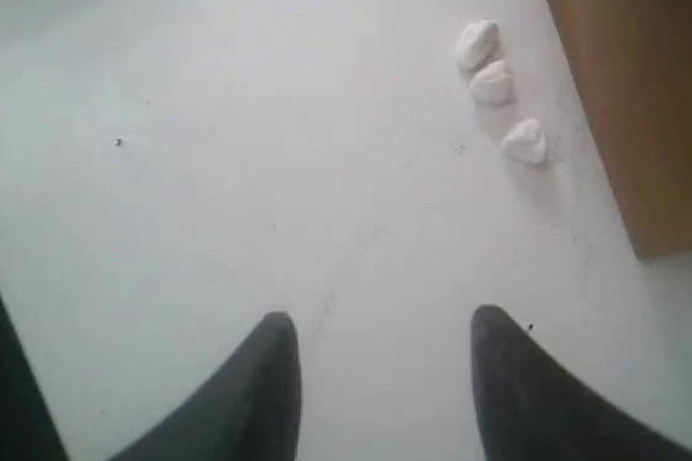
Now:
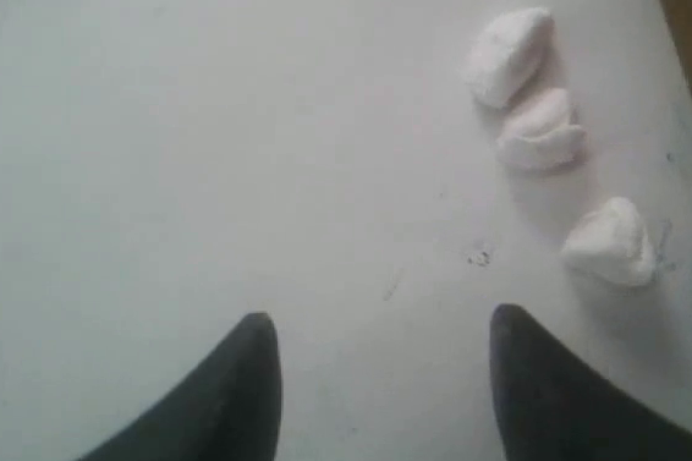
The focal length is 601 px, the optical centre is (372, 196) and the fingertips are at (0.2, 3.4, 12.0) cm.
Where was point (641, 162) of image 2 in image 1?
[544, 101]
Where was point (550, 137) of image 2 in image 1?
[496, 81]
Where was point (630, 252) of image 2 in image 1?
[533, 138]
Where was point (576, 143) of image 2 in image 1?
[510, 86]
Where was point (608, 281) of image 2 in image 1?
[523, 161]
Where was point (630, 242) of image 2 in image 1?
[534, 133]
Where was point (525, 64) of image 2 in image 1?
[484, 45]
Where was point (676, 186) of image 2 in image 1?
[562, 116]
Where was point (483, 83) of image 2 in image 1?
[463, 57]
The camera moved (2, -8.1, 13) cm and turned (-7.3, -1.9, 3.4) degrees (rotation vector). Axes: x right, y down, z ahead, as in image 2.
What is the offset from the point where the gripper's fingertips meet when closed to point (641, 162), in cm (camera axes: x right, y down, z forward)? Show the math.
Same point in image 1: (544, 101)
Lens distortion: small
With the camera's turn undone = (544, 101) rotated by (7.3, 1.9, -3.4) degrees = (563, 8)
Parallax in y = 8 - 162 = -154 px
Pixels from centre = 8 - 196 = -188 px
Depth = (focal length * move down - pixels from centre * move ahead) / parallax = (601 * (-8.1) - (-188) * 13) / (-154) = (-4868.1 - (-2444)) / (-154) = -2424.1 / (-154) = 15.7 cm
Right of the camera = (x - centre x) * depth / focal length = (641 - 372) * 15.7 / 601 = 7.0 cm
Down from the camera = (y - centre y) * depth / focal length = (162 - 196) * 15.7 / 601 = -0.9 cm
From the fingertips = (right, down, depth) - fingertips = (7.0, -0.9, 15.7) - (0.2, 3.4, 12.0) = (6.8, -4.3, 3.7) cm
Between the fingers? no
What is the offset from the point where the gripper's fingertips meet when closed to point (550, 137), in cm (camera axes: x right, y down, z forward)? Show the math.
Same point in image 1: (496, 81)
Lens distortion: small
With the camera's turn undone = (496, 81) rotated by (7.3, 1.9, -3.4) degrees = (512, -10)
Parallax in y = -10 - 137 = -147 px
Pixels from centre = -10 - 196 = -206 px
Depth = (focal length * move down - pixels from centre * move ahead) / parallax = (601 * (-8.1) - (-206) * 13) / (-147) = (-4868.1 - (-2678)) / (-147) = -2190.1 / (-147) = 14.9 cm
Right of the camera = (x - centre x) * depth / focal length = (550 - 372) * 14.9 / 601 = 4.4 cm
Down from the camera = (y - centre y) * depth / focal length = (137 - 196) * 14.9 / 601 = -1.5 cm
From the fingertips = (right, down, depth) - fingertips = (4.4, -1.5, 14.9) - (0.2, 3.4, 12.0) = (4.2, -4.9, 2.9) cm
Between the fingers? no
